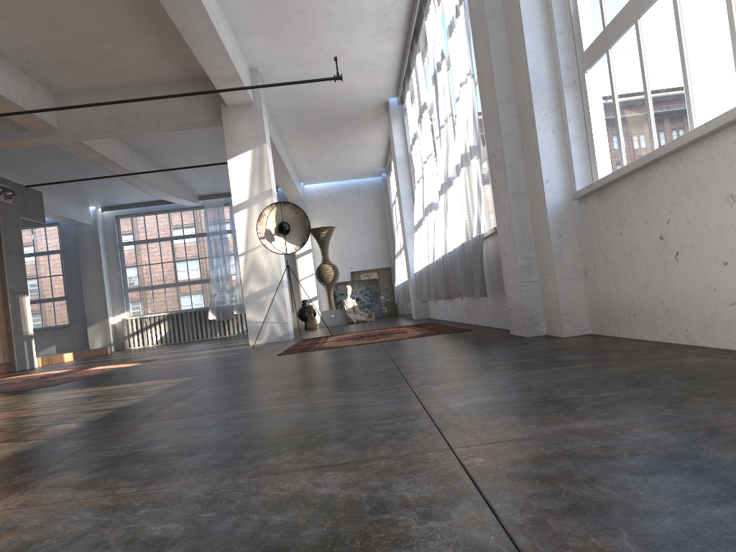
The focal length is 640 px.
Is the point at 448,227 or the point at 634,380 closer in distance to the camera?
the point at 634,380

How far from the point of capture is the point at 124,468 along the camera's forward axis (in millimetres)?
1657

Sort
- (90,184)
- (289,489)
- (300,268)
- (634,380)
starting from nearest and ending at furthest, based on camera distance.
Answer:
(289,489), (634,380), (90,184), (300,268)

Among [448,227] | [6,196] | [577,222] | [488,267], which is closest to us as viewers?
[577,222]

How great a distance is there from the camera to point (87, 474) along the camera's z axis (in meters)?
1.64

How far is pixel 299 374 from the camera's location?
3.66m

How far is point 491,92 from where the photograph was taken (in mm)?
4437

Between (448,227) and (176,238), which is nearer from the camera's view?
(448,227)

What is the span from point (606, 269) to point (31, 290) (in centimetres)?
1798

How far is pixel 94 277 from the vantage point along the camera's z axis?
57.1ft

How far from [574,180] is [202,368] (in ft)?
11.0

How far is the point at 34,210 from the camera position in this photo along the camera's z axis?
471 inches

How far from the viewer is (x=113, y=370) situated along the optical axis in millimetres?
6823

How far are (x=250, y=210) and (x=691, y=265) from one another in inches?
291

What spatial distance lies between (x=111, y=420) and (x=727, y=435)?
7.67 feet

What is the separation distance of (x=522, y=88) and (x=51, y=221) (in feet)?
56.0

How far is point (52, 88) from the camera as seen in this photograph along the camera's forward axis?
9.03m

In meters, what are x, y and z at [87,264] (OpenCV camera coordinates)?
(-8.41, -0.70, 17.39)

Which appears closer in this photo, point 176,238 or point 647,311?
point 647,311

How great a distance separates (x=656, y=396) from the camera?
1.73m

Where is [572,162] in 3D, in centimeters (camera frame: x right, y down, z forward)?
(108, -78, 389)

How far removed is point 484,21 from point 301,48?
16.2 ft

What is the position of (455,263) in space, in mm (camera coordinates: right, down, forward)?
(591, -260, 6252)
